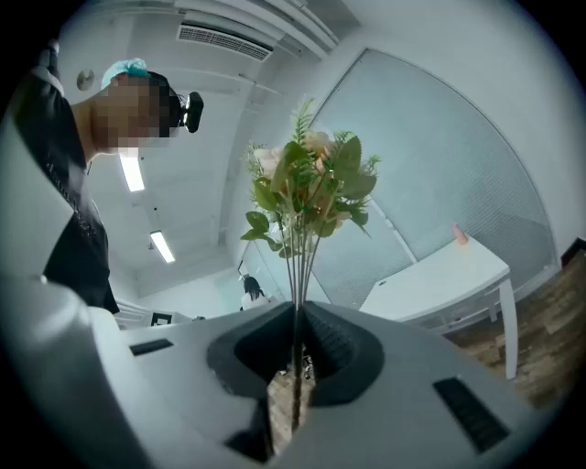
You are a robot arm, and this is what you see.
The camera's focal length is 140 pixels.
Q1. How far is the spot at pixel x=190, y=234 from me, looking through this camera?
A1. ~3.08 m

Q2. Quick one: the spot at pixel x=334, y=281 or the spot at pixel x=265, y=279, which is farther out from the camera?
A2. the spot at pixel x=265, y=279

Q3. From the camera, how far is the spot at pixel x=261, y=279?
A3. ~2.88 m

